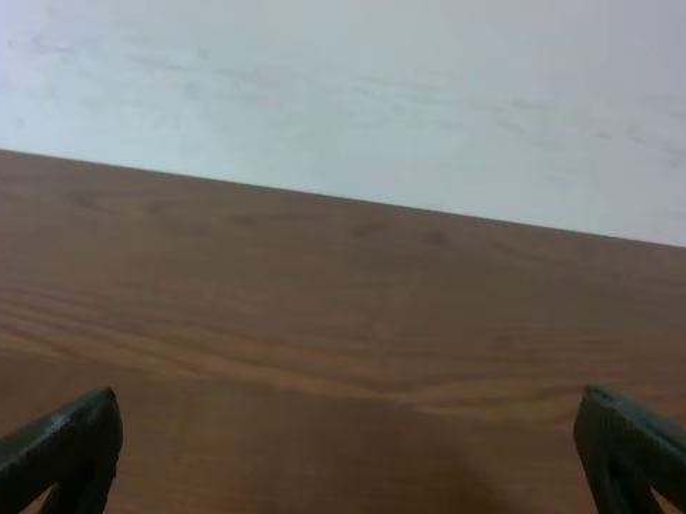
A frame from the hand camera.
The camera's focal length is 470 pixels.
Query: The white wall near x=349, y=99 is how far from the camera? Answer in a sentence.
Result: The white wall near x=349, y=99 is at a depth of 54.6 centimeters.
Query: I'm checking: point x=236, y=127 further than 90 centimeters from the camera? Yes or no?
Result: No.
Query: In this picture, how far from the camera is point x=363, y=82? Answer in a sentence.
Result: From where the picture was taken, point x=363, y=82 is about 53.5 centimeters away.
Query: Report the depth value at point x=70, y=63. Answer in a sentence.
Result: The distance between the lens and point x=70, y=63 is 55.5 centimeters.
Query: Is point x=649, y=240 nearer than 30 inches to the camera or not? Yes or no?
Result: Yes.
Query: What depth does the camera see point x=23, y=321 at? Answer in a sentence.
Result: In camera coordinates, point x=23, y=321 has a depth of 34.7 centimeters.
